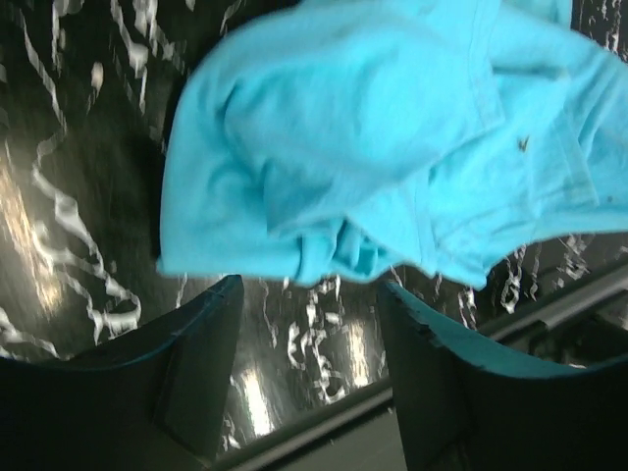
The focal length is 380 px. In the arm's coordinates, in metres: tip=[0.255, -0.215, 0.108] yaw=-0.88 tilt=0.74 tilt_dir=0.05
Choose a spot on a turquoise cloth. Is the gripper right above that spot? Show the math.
Turquoise cloth: at (354, 137)
Where the gripper would land: (240, 233)
Error right in the image ≈ 0.053 m
Error up in the image ≈ 0.055 m
Image right, in the arm's axes = (cos(yaw), sin(yaw)) = (cos(-0.88), sin(-0.88)) = (0.637, -0.771)
Image up, in the arm's axes = (-sin(yaw), cos(yaw)) = (0.771, 0.637)
Move = error right · image right + error up · image up = 0.053 · (0.637, -0.771) + 0.055 · (0.771, 0.637) = (0.076, -0.006) m
Goal = tip + move = (0.255, -0.215) + (0.076, -0.006) = (0.331, -0.221) m
Length of the move = √(0.076² + (-0.006)²) = 0.076 m
Lined up (within 0.02 m)? 0.076 ≥ 0.02, so no
